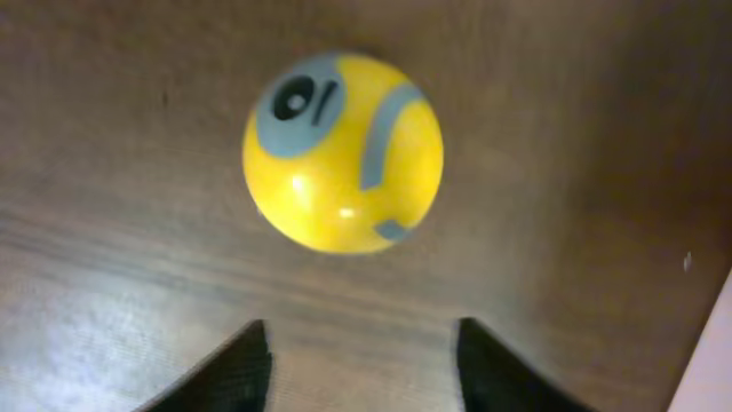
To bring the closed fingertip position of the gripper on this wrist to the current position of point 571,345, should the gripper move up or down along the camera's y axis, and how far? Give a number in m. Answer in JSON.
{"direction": "down", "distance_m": 0.022}

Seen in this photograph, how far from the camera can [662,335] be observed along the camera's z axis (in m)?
0.145

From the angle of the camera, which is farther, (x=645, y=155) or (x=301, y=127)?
(x=645, y=155)

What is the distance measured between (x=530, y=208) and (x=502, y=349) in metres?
0.081

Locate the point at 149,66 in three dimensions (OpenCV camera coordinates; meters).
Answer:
(-0.086, -0.055, 0.145)

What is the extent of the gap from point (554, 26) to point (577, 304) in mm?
106

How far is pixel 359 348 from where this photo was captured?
6.07 inches

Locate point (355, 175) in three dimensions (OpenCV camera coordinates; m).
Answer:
(-0.003, -0.007, 0.090)

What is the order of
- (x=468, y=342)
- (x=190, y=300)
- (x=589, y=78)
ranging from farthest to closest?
(x=190, y=300) > (x=589, y=78) > (x=468, y=342)

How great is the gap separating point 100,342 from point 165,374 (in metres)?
0.032

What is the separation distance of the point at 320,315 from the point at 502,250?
7.8cm

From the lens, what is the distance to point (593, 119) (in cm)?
13.7

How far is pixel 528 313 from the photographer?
5.80 inches

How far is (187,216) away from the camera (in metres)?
0.151

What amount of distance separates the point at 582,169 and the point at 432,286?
7.2cm

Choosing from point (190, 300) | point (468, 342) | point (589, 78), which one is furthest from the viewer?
point (190, 300)

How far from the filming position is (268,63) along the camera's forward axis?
0.467 ft

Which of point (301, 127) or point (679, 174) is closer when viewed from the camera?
point (301, 127)

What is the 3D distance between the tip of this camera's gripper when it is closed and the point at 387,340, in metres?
0.062

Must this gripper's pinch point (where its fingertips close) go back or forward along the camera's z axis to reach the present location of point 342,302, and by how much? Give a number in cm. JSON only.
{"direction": "forward", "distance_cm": 5.7}

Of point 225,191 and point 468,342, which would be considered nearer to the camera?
point 468,342

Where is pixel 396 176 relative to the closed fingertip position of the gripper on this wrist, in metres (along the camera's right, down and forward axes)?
(0.008, -0.041, -0.003)

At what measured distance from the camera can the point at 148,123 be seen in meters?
0.147

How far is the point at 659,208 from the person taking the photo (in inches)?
5.46

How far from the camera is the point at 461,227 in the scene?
0.145 metres

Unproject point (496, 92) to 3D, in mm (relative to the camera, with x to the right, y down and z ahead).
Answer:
(48, -43, 138)

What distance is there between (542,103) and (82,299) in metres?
0.205
